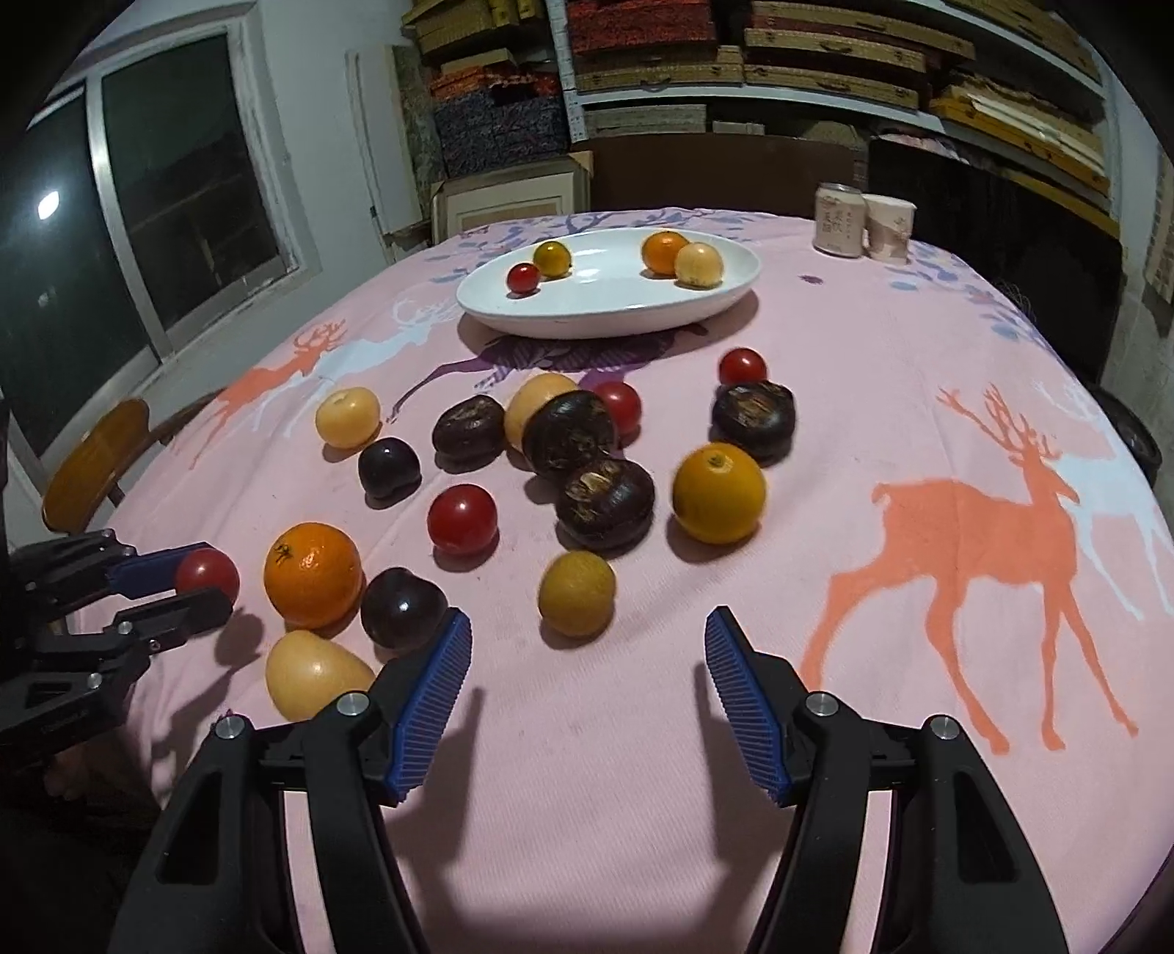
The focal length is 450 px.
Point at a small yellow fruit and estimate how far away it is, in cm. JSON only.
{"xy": [576, 594], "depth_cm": 14.3}
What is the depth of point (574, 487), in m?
0.18
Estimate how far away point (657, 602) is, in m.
0.16
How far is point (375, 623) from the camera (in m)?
0.14
